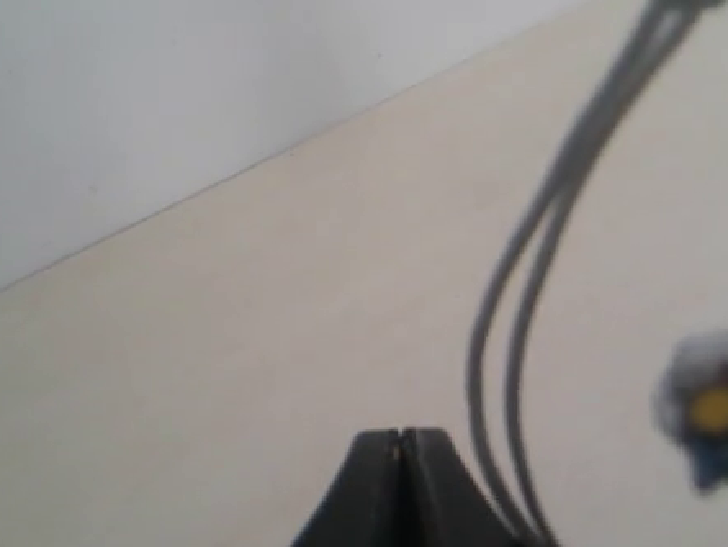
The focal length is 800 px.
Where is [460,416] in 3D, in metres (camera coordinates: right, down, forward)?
(0.055, 0.082, 0.460)

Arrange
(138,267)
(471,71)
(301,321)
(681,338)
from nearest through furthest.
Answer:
1. (681,338)
2. (301,321)
3. (138,267)
4. (471,71)

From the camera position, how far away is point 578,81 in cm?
67.3

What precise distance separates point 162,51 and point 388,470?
51.0cm

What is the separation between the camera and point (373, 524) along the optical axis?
0.088m

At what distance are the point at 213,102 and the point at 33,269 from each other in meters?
0.178

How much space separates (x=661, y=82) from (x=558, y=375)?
0.313 metres

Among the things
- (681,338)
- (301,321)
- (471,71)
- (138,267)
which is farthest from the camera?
(471,71)

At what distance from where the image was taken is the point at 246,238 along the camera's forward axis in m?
0.598

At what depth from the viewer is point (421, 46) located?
675 millimetres

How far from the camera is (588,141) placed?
61.6 centimetres

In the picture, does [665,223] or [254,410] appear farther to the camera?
[665,223]

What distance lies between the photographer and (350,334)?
51.6 cm

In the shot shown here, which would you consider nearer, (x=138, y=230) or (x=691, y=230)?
(x=691, y=230)

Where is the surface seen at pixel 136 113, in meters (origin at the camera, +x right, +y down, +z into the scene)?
(-0.159, -0.112, 0.573)

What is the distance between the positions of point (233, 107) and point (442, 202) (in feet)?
0.568

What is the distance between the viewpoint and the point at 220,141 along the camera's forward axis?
2.039 ft

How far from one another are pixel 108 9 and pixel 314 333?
0.245 metres

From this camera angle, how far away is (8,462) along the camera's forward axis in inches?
19.19

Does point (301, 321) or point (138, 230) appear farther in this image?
point (138, 230)

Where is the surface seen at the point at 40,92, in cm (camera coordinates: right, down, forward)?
(-20.8, -11.6, 53.0)

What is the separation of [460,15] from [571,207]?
213mm

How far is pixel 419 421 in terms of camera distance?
0.462 m
